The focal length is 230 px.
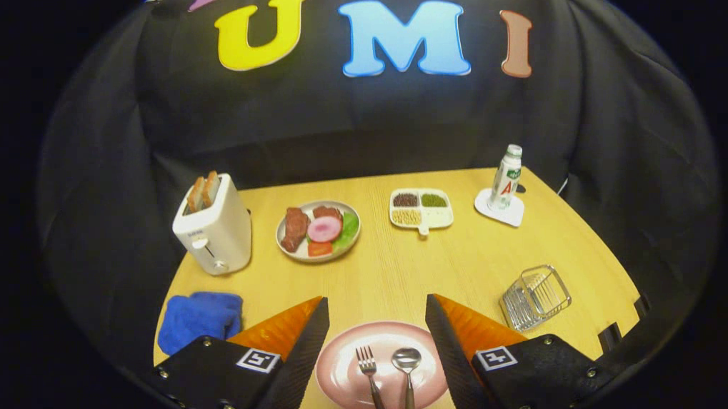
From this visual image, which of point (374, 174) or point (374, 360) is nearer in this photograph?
point (374, 360)

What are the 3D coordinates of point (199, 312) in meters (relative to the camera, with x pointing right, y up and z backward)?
(-0.296, -0.214, -0.295)

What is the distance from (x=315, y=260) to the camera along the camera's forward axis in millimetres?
462

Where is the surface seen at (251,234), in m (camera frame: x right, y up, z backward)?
(-0.299, -0.089, -0.564)

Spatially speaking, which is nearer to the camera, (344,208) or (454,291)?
(454,291)

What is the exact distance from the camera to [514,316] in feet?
0.959

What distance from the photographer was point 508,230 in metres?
0.514

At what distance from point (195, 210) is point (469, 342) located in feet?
1.613

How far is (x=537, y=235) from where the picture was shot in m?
0.482

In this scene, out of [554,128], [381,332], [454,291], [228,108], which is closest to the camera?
[381,332]

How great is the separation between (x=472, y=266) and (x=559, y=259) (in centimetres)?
24.1

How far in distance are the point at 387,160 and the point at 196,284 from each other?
2.243 feet

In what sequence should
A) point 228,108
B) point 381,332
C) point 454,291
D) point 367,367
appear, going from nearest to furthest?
point 367,367 < point 381,332 < point 454,291 < point 228,108

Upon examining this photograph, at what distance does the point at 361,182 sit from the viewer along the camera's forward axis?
777 millimetres

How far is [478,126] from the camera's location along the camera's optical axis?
0.670 meters

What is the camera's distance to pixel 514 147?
0.473m

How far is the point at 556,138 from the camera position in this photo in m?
0.677

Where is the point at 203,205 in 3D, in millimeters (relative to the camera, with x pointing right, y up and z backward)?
(-333, -2, -403)

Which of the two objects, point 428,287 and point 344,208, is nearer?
point 428,287

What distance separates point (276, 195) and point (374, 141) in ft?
1.220

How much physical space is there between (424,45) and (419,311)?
0.730 meters

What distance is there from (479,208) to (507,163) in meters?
0.169

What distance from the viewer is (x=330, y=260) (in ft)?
1.584
